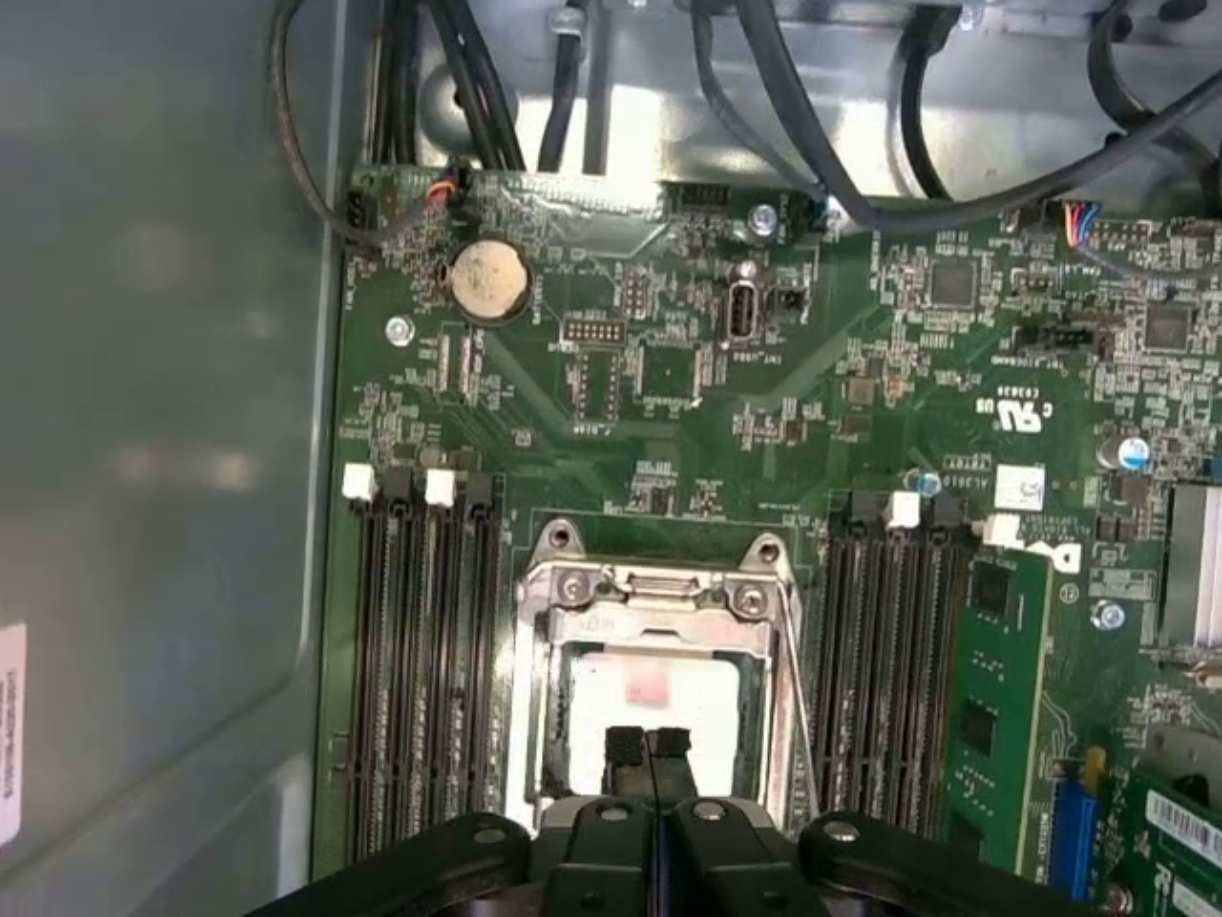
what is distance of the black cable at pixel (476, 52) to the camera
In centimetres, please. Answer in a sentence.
The z-distance from the camera to the black cable at pixel (476, 52) is 20.8 centimeters.
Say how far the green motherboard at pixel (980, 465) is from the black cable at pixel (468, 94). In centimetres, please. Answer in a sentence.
Measured in 3D, the distance from the green motherboard at pixel (980, 465) to the black cable at pixel (468, 94) is 17.3 centimeters.
